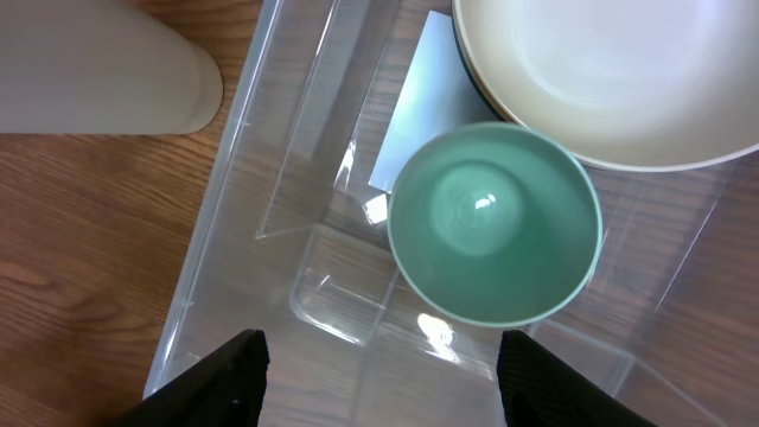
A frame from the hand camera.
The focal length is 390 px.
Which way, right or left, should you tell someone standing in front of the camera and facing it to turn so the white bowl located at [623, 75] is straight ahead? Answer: left
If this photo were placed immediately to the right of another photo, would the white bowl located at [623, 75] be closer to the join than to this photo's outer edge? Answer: no
